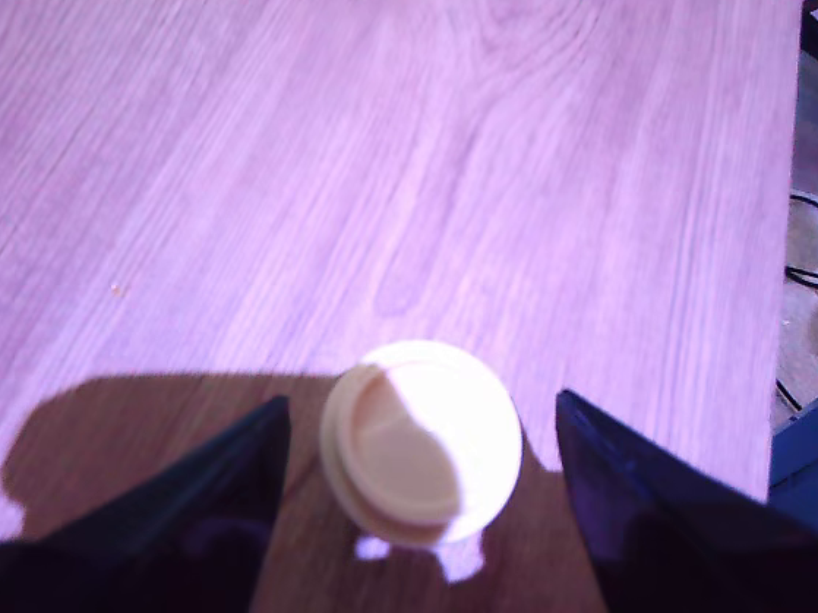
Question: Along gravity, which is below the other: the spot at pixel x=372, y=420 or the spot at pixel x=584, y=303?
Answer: The spot at pixel x=584, y=303

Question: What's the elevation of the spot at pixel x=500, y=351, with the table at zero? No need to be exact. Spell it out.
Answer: Zero inches

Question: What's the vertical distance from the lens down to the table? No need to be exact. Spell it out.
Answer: Six inches

